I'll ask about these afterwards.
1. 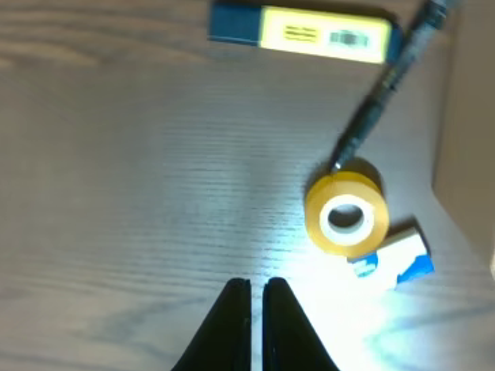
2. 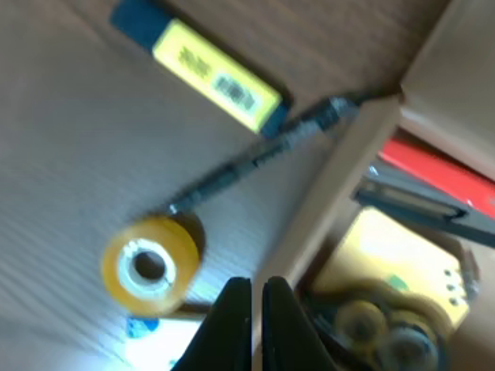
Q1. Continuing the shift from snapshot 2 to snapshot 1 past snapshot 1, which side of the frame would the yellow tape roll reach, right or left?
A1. right

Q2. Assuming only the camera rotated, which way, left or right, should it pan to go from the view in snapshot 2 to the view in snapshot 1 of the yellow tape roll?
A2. left

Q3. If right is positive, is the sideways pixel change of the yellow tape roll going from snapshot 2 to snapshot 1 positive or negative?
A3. positive

